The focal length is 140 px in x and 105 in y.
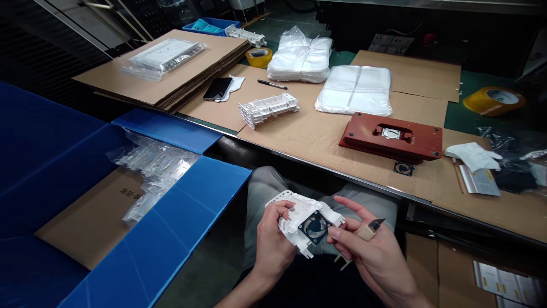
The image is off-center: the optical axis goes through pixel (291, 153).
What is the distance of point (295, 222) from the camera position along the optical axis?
0.191m

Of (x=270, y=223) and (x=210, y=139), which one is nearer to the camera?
(x=270, y=223)

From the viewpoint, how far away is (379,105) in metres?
0.437

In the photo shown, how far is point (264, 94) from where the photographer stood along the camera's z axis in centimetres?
50.1

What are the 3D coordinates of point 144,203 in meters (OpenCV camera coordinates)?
(-0.510, 0.232, 0.477)

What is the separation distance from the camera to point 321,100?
0.452 meters

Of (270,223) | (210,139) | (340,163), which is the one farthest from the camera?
(210,139)

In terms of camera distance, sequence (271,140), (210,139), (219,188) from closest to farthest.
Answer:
(219,188), (271,140), (210,139)

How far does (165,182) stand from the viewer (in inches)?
19.99

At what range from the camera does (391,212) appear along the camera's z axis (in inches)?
15.85

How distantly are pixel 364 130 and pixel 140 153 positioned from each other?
0.855m

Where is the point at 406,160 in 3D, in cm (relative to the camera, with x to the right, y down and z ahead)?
(29.8, 2.4, 35.4)

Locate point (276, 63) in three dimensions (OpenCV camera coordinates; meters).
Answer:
(-0.053, -0.424, 0.488)

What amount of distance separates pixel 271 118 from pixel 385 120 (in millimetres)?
325

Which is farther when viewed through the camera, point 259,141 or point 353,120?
point 259,141

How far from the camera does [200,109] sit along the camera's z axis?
19.16 inches

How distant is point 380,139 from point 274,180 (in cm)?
39.0

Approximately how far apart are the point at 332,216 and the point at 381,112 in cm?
42.5

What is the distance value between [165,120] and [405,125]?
79.7 centimetres

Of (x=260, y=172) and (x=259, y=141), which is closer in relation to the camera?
(x=259, y=141)

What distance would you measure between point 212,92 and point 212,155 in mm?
816

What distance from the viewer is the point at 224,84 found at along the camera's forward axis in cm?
52.0

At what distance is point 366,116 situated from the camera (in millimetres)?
362
